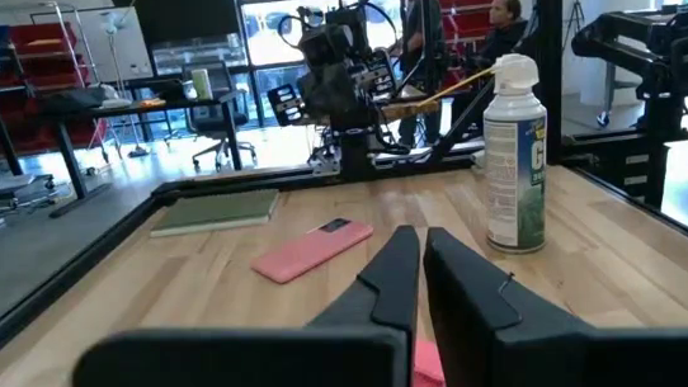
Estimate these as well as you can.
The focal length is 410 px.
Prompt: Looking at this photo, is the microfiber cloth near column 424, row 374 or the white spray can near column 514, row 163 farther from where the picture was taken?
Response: That's the white spray can.

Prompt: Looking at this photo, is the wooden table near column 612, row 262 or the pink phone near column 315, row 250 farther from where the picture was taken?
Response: That's the pink phone.

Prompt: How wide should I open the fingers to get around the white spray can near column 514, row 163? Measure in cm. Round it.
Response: That'd be about 6 cm.

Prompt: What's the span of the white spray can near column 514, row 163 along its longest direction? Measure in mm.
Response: 214 mm, roughly.

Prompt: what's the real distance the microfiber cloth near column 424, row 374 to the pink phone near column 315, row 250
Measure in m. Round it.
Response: approx 0.28 m

